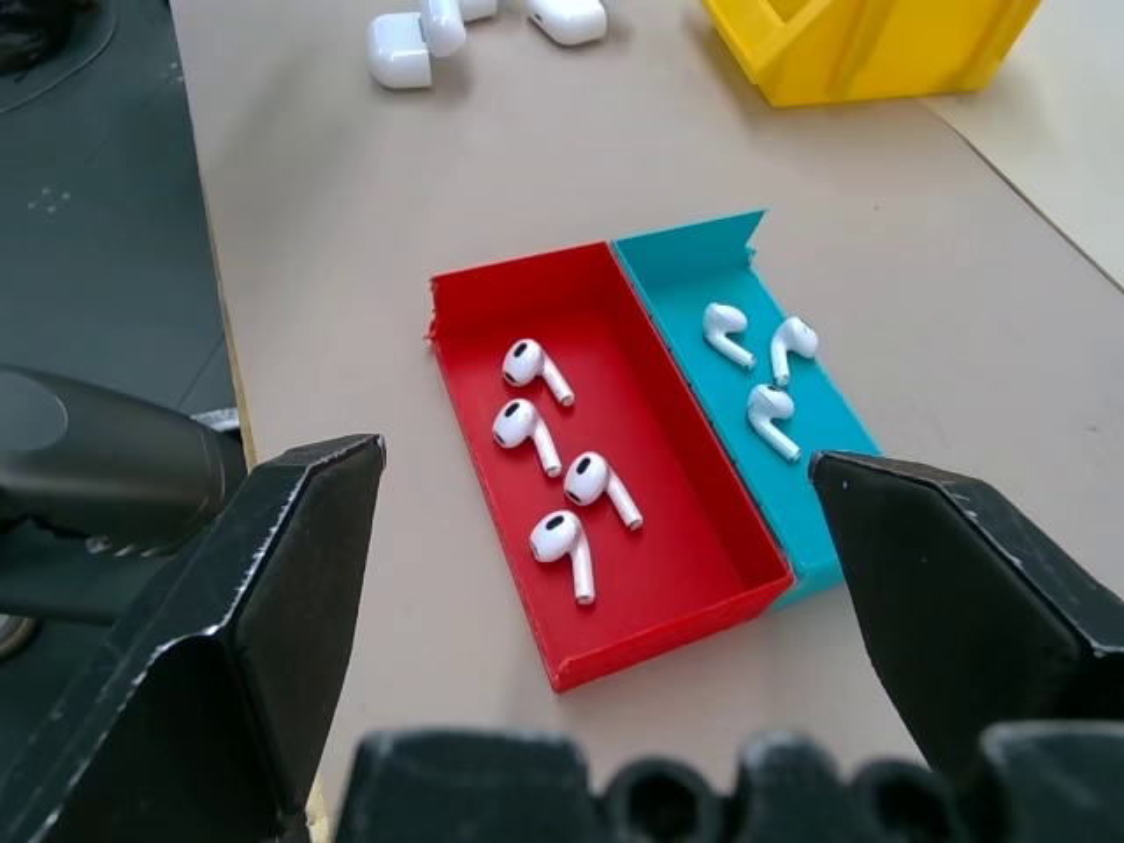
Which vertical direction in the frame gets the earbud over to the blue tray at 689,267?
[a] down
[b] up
[b]
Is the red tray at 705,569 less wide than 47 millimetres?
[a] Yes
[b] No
[b]
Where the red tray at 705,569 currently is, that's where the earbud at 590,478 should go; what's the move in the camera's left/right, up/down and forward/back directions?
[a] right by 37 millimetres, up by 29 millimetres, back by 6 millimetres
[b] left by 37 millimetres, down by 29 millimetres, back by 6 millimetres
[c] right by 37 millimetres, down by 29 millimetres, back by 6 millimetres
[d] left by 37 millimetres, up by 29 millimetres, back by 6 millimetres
[c]
